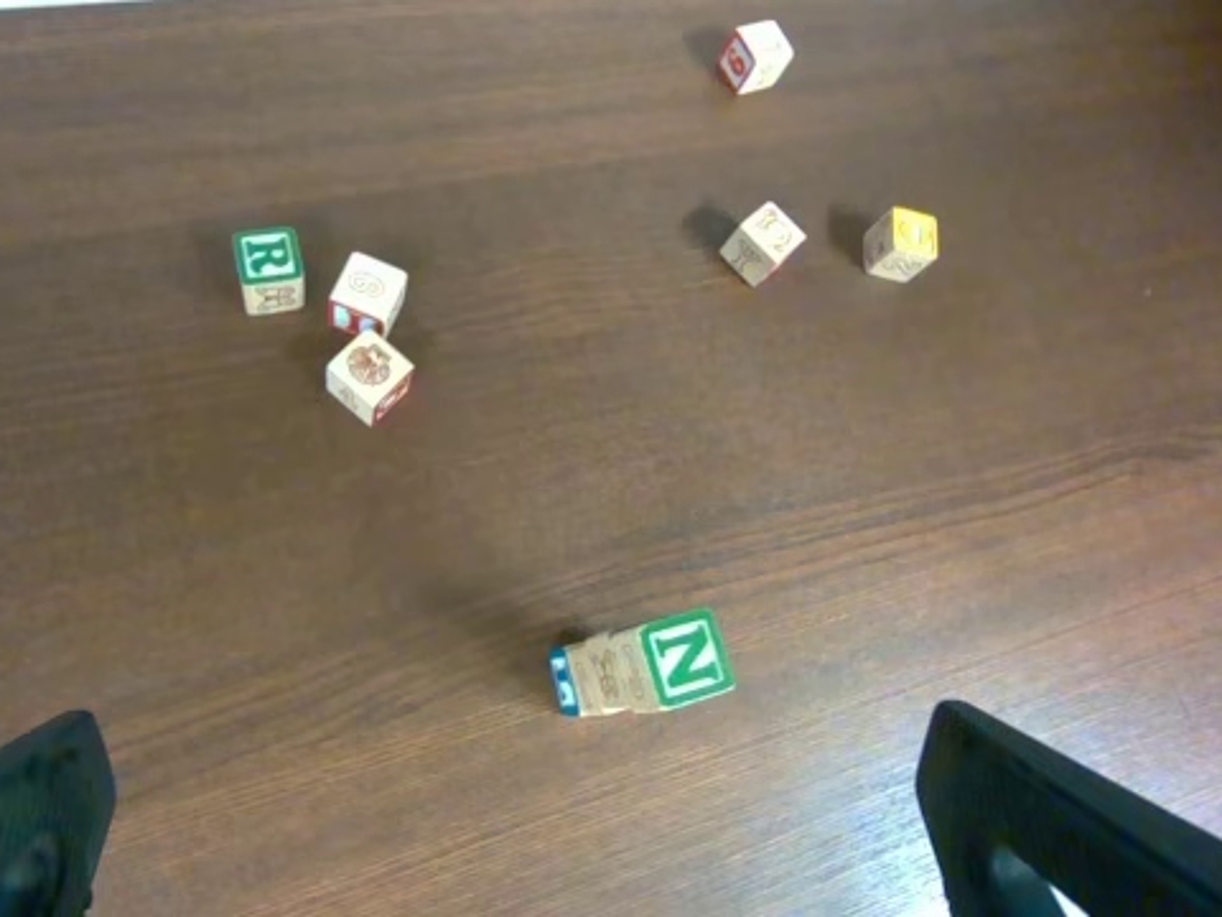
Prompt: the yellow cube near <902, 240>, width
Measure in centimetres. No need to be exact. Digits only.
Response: 4

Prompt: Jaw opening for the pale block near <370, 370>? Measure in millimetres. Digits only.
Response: 35

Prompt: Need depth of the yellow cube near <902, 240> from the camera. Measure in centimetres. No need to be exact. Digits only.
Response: 50

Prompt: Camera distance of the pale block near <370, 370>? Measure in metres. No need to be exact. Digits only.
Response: 0.39

